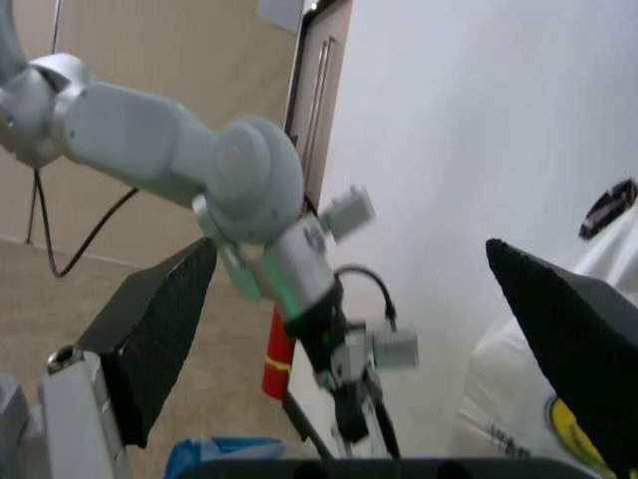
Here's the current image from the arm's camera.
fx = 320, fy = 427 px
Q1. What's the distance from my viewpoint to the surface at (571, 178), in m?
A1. 0.435 m

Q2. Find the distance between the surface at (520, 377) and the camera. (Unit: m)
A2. 0.407 m

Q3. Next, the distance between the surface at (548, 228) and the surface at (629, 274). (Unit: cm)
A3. 10.8 cm

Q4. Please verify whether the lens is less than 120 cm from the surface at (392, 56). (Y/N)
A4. Y

